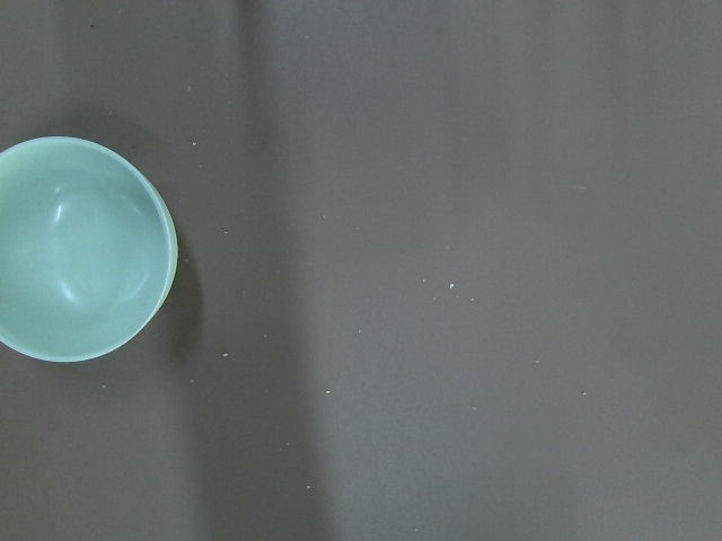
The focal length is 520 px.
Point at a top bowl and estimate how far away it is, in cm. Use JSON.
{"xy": [88, 245], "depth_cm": 36.1}
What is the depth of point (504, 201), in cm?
35.6
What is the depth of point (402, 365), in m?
0.368
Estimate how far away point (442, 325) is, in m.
0.365
